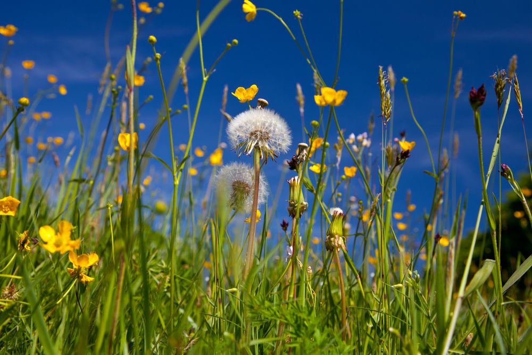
So how far away from us is pixel column 258, row 128 in this picture? Tell me briefly.
Answer: Looks like 41.5 centimeters.
depth of the dandelion seed @ column 259, row 133
Answer in a sentence.
Answer: The depth is 41.3 centimeters.
Determine whether the yellow buttercup flower @ column 58, row 238 is located at a distance greater than 67 centimeters from the camera.
Answer: no
I'd like the distance from the camera to the flower stem @ column 253, row 214. Answer in a sentence.
Answer: I'd say 37.6 centimeters.
what depth is pixel column 64, row 289 at
Answer in a sentence.
Answer: It's roughly 46.3 centimeters from the lens.
